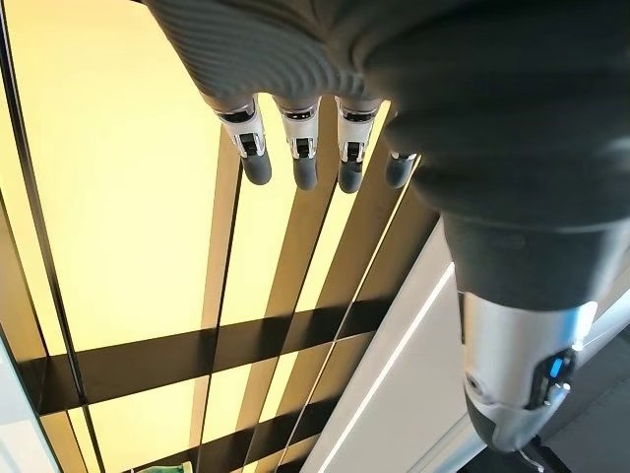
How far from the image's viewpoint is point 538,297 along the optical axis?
0.219ft

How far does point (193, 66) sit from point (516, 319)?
107 mm

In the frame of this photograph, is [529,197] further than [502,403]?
No

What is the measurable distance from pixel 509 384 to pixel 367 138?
0.124 meters

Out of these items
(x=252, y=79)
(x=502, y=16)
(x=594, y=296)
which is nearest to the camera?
(x=502, y=16)

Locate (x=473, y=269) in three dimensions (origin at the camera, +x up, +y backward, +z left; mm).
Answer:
(-4, -73, -36)

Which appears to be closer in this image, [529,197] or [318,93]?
[529,197]

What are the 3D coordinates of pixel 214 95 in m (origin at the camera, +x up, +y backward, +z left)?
(0.049, -0.095, 0.033)

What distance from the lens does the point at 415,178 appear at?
0.237 ft

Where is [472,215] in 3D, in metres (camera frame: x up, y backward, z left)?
(0.008, -0.064, -0.031)

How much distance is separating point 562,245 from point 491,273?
0.014m

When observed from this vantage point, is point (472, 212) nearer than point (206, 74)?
Yes

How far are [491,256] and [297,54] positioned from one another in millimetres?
68

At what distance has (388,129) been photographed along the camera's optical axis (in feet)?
0.231

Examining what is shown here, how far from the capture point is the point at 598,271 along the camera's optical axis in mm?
61

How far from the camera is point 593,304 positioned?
66 mm

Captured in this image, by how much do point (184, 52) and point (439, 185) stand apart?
2.93 inches

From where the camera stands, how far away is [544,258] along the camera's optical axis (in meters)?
0.062

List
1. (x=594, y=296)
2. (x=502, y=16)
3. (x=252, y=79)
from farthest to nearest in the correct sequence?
(x=252, y=79)
(x=594, y=296)
(x=502, y=16)

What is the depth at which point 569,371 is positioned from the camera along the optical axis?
78mm

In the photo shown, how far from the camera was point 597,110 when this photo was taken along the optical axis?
1.83 inches

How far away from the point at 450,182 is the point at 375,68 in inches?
1.08

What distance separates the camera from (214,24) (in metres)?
0.072
